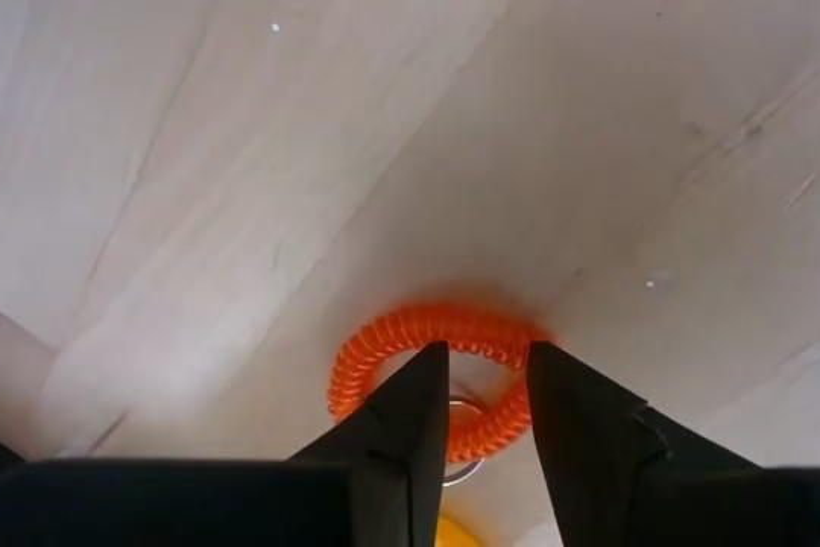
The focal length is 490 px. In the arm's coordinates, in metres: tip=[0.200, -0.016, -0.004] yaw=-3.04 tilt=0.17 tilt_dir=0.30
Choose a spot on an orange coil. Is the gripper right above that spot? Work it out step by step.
Orange coil: pixel (489, 335)
Going straight down, the gripper lands at: (489, 352)
Gap right in the picture: about 0.000 m
Gap up in the picture: about 0.004 m
Picture right, in the arm's axes = (cos(yaw), sin(yaw)) = (cos(-3.04), sin(-3.04)) = (-0.995, -0.101)
Picture up, in the arm's axes = (-sin(yaw), cos(yaw)) = (0.101, -0.995)
Move = gap right * picture right + gap up * picture up = 0.000 * (-0.995, -0.101) + 0.004 * (0.101, -0.995) = (0.000, -0.004) m
New position = tip + move = (0.200, -0.016) + (0.000, -0.004) = (0.200, -0.020) m
Distance to move = sqrt(0.000^2 + (-0.004)^2) = 0.004 m
Lined up (within 0.02 m)? 0.004 < 0.02, so yes
